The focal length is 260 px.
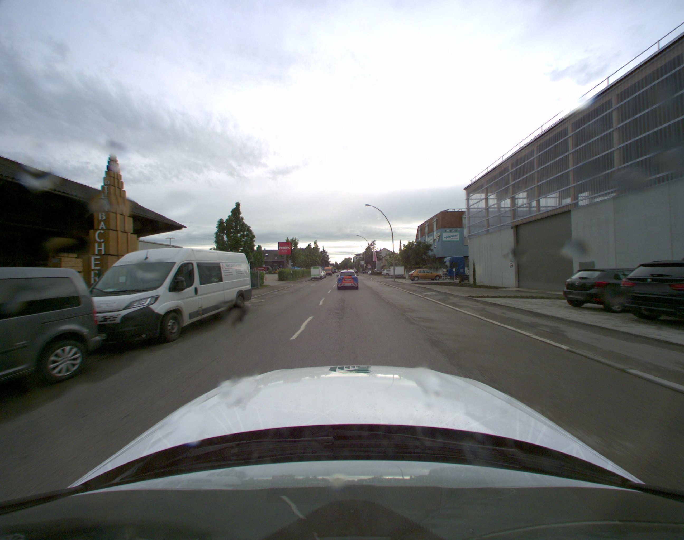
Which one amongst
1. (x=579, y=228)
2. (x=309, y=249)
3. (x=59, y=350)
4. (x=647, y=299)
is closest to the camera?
(x=59, y=350)

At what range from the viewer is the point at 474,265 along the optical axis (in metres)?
29.2

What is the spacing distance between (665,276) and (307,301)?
40.3ft

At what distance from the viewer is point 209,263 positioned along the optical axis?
322 inches

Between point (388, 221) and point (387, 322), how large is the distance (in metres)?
27.1

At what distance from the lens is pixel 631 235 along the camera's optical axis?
14644mm

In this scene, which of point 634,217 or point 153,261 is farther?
point 634,217

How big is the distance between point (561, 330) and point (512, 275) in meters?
22.2

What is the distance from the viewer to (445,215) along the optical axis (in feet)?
144

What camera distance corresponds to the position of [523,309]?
8.95 m

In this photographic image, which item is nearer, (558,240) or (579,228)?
(579,228)

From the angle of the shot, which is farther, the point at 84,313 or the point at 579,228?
the point at 579,228

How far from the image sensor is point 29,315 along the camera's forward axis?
12.2 feet

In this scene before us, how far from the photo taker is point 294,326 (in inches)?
283

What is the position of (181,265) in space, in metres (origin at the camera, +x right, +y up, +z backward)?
(-4.51, 0.09, -6.98)

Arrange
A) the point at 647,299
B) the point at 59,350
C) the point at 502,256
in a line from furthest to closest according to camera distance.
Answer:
the point at 502,256 > the point at 647,299 > the point at 59,350

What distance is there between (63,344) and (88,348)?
39 centimetres

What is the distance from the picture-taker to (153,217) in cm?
1746

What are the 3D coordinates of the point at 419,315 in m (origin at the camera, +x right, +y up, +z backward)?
(2.38, -1.52, -8.39)

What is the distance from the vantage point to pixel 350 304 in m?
11.3

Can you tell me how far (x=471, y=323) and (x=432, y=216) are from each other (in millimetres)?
45044

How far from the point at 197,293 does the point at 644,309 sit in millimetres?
12165

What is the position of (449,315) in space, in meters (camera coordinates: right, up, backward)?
(3.44, -1.54, -8.55)
